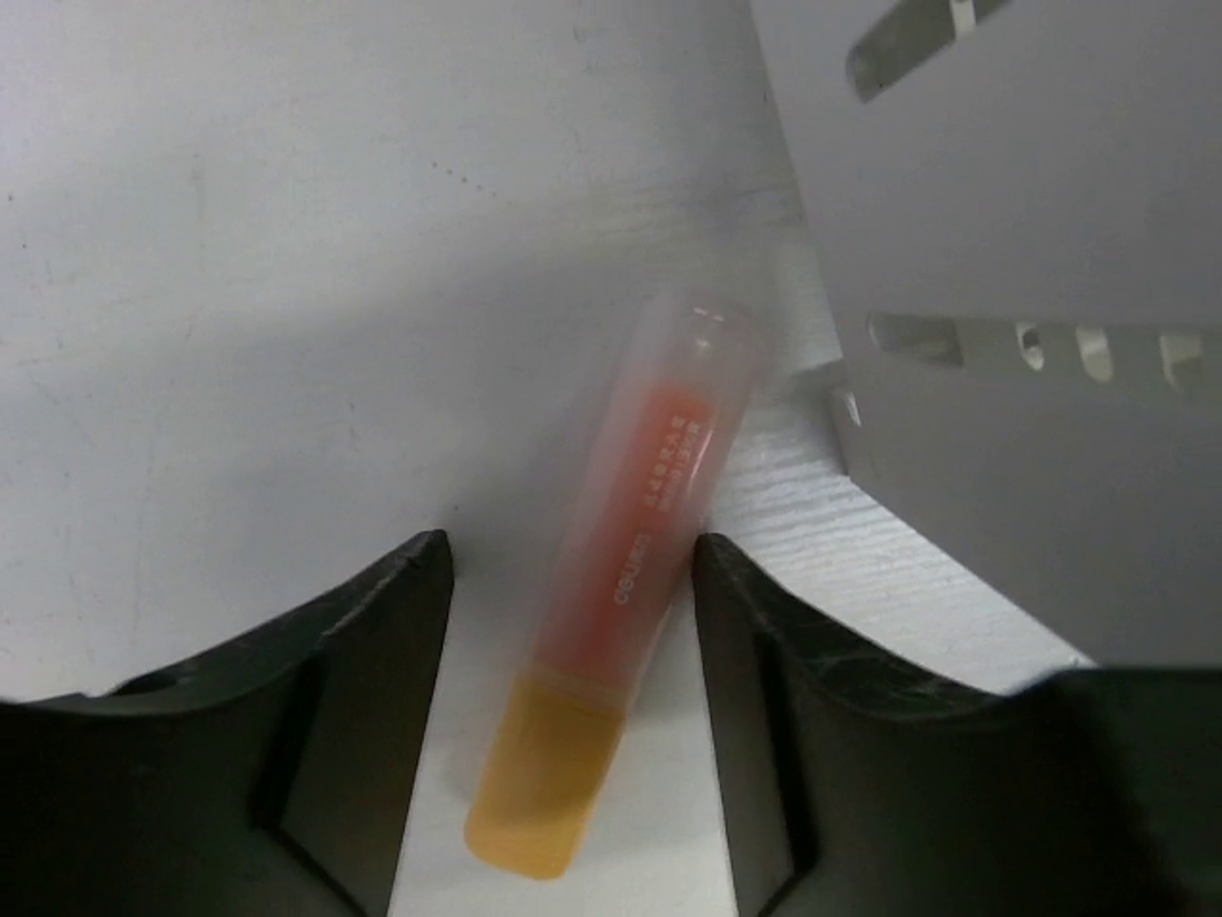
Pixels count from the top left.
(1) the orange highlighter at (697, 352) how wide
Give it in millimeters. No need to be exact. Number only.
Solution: 23
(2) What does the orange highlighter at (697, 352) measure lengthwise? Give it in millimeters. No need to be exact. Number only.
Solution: 120
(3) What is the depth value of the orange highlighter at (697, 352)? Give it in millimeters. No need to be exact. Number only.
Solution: 142
